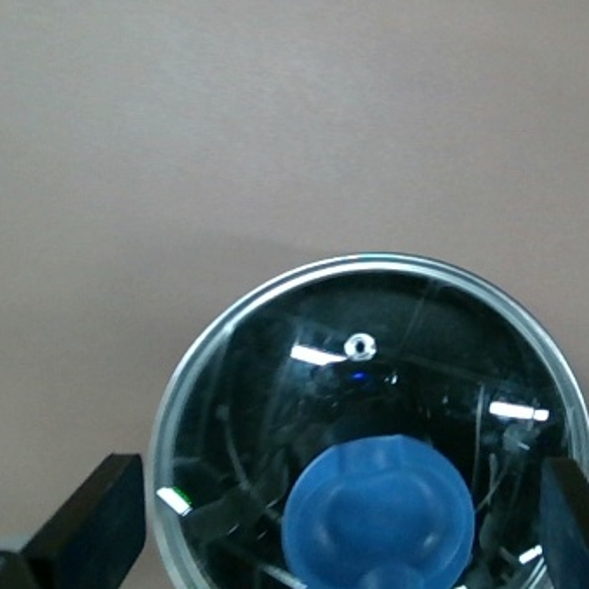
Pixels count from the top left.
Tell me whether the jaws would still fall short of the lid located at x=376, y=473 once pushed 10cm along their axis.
no
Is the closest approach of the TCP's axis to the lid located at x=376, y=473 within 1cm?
no
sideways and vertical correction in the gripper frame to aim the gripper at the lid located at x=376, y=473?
0.7cm to the right, then 2.5cm down
